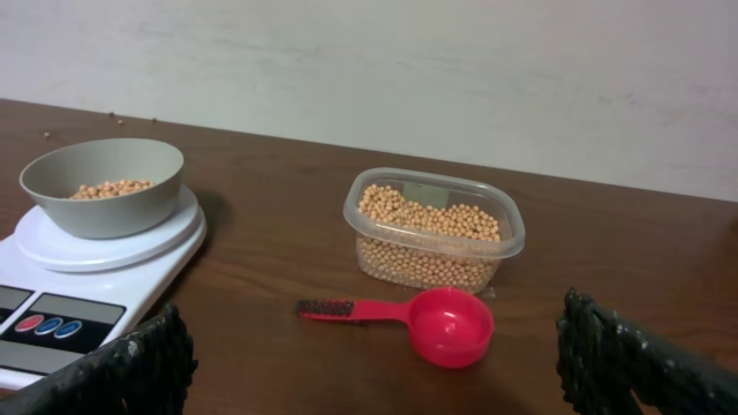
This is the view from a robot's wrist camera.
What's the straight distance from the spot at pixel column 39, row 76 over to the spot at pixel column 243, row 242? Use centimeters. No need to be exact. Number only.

54

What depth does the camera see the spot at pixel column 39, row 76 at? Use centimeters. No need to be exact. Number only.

62

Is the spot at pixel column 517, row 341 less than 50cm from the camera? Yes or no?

yes

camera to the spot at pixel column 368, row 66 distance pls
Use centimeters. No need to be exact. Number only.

56

